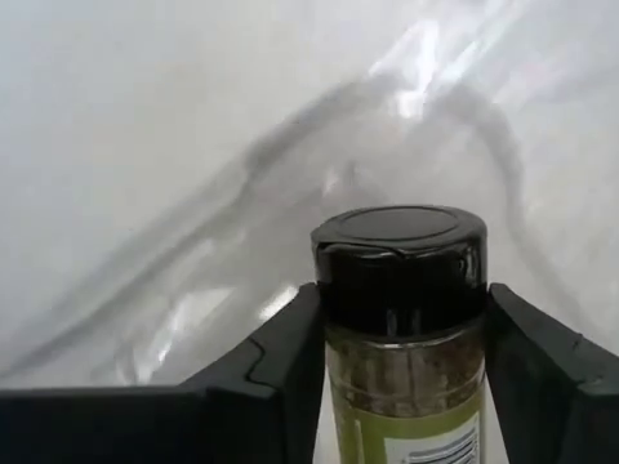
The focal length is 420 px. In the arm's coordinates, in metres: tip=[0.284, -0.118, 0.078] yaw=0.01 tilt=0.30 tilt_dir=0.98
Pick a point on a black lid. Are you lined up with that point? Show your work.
Black lid: pixel (400, 251)
Going straight down, the gripper lands at: (402, 308)
Error right in the picture ≈ -0.007 m
Error up in the picture ≈ 0.018 m
Picture right, in the arm's axes = (cos(yaw), sin(yaw)) = (cos(0.01), sin(0.01)) = (1.000, 0.010)
Picture up, in the arm's axes = (-sin(yaw), cos(yaw)) = (-0.010, 1.000)
Move = error right * picture right + error up * picture up = -0.007 * (1.000, 0.010) + 0.018 * (-0.010, 1.000) = (-0.007, 0.018) m
Target = tip + move = (0.284, -0.118) + (-0.007, 0.018) = (0.277, -0.100) m
Distance to move = sqrt((-0.007)^2 + 0.018^2) = 0.019 m
Lined up (within 0.02 m)? 0.019 < 0.02, so yes
